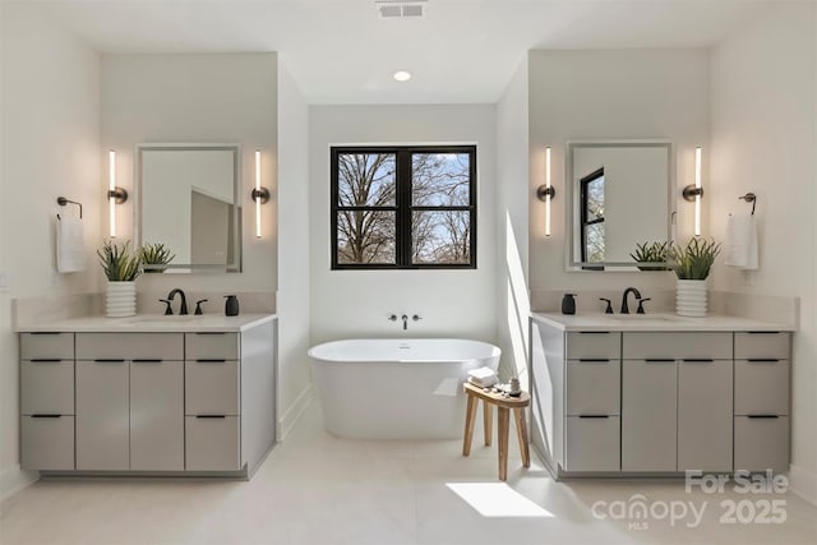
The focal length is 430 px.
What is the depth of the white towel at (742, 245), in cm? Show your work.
Edge pixels: (742, 214), (742, 269)
Physical size across the line of sight ~ 32.7 cm
Size in the image = 269 - 214 = 55 px
Distance from the camera = focal length * physical size / size in the image = 430 * 32.7 / 55 = 255.7 cm
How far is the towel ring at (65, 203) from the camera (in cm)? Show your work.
Edge pixels: (56, 198), (82, 214)
Physical size across the line of sight ~ 18.8 cm
Size in the image = sqrt((82 - 56)**2 + (214 - 198)**2) = 31 px
Distance from the camera = focal length * physical size / size in the image = 430 * 18.8 / 31 = 260.8 cm
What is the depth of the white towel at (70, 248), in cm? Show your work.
Edge pixels: (70, 215), (70, 273)
Physical size across the line of sight ~ 35.0 cm
Size in the image = 273 - 215 = 58 px
Distance from the camera = focal length * physical size / size in the image = 430 * 35.0 / 58 = 259.5 cm
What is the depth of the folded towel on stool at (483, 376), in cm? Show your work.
Edge pixels: (467, 379), (498, 379)
Physical size across the line of sight ~ 19.9 cm
Size in the image = 498 - 467 = 31 px
Distance from the camera = focal length * physical size / size in the image = 430 * 19.9 / 31 = 276.0 cm
